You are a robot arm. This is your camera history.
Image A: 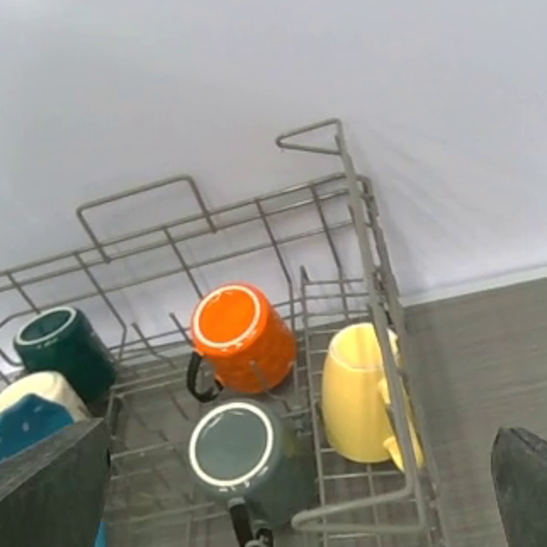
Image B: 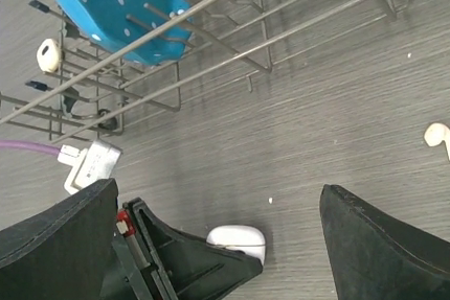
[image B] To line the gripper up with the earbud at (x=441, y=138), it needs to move 6.4 inches to the right.
